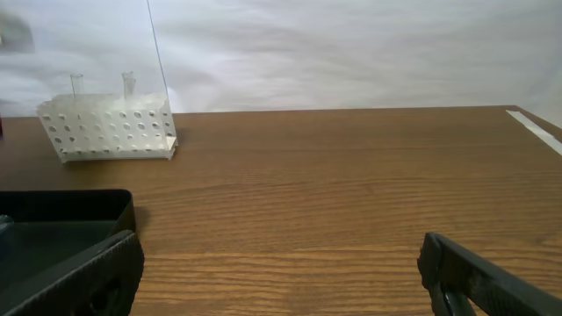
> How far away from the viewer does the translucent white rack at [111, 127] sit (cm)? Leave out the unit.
44.4
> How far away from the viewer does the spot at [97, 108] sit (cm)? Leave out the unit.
43.2
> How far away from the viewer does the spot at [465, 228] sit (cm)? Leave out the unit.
33.5
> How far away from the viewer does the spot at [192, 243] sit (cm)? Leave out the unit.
32.0
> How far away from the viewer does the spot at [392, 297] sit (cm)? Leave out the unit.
26.3
